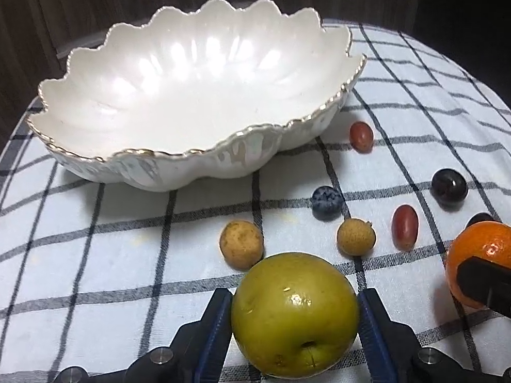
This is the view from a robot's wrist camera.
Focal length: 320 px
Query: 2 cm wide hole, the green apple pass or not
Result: no
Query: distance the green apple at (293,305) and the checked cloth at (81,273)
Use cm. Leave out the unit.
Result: 15.8
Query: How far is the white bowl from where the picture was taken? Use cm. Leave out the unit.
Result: 28.4
